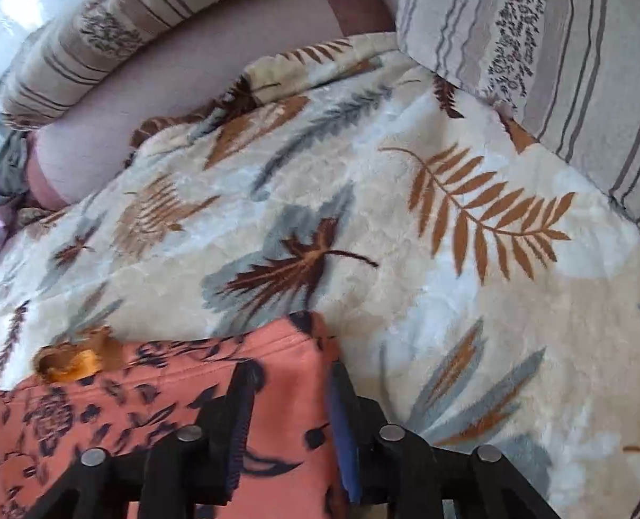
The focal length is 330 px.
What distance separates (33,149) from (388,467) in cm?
78.2

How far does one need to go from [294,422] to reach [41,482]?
0.885 feet

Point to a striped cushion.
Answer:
(571, 51)

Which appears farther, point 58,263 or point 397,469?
point 58,263

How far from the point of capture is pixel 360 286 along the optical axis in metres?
0.232

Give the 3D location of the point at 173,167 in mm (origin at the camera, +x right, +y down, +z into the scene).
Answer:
(-208, -137, 422)

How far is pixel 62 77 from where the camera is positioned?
334mm

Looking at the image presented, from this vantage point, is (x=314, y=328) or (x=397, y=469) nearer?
(x=397, y=469)

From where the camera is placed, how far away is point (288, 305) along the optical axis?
241mm

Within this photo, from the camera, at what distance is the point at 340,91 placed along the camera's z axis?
16.10 inches

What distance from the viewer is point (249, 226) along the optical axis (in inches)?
11.87

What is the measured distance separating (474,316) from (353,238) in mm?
110

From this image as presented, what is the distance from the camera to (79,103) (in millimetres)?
428

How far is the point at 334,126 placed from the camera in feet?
1.179

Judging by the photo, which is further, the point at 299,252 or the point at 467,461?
the point at 299,252

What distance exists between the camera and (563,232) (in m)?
0.208

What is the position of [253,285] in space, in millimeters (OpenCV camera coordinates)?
(-55, 21, 264)

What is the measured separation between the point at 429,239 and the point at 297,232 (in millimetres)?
111
